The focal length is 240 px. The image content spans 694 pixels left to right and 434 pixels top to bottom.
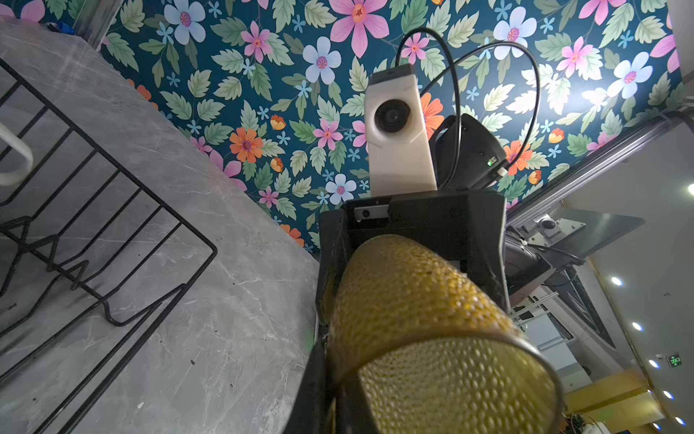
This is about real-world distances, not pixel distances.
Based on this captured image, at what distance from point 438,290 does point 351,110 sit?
600 mm

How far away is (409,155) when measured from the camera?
163 millimetres

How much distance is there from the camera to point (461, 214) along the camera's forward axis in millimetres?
153

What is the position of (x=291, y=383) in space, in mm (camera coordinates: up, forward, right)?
(-256, 405, -69)

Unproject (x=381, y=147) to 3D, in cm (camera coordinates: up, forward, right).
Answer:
(4.4, 15.8, 3.1)

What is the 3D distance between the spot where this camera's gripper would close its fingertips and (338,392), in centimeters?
2.6

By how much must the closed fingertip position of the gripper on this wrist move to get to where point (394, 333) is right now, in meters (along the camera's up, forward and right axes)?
(0.022, -0.029, 0.017)

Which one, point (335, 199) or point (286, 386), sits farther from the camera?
point (335, 199)

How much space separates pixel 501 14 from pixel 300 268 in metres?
0.699

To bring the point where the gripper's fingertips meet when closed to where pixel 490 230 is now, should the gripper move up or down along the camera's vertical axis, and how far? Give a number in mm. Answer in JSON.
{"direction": "up", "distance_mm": 46}

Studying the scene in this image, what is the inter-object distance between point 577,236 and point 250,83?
90.5cm

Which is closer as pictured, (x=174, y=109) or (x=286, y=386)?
(x=286, y=386)

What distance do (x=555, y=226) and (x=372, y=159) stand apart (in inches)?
31.48

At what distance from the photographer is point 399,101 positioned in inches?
5.51

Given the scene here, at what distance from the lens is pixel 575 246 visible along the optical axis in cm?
61.0

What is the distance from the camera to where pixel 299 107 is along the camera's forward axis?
0.603 m

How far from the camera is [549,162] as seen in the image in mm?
657

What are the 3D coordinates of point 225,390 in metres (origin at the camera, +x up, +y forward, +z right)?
(-0.209, 0.319, -0.141)

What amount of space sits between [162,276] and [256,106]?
0.429 meters

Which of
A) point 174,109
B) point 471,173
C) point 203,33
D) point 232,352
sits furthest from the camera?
point 174,109

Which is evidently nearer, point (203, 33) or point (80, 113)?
point (80, 113)

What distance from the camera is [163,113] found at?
0.610 meters

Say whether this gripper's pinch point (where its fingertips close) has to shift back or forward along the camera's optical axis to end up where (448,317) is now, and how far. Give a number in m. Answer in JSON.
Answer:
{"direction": "back", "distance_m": 0.029}

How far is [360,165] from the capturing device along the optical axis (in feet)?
2.184

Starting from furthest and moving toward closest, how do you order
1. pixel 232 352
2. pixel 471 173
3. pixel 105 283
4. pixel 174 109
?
pixel 174 109, pixel 232 352, pixel 105 283, pixel 471 173

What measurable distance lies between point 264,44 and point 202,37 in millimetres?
135

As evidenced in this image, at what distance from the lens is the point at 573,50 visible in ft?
1.786
